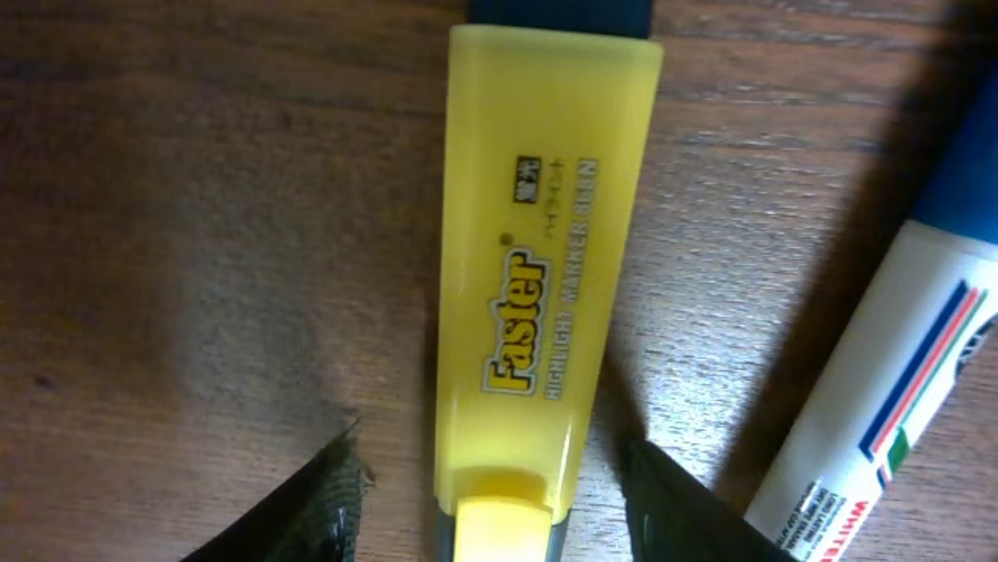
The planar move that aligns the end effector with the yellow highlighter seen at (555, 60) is 0.008 metres right and 0.070 metres up.
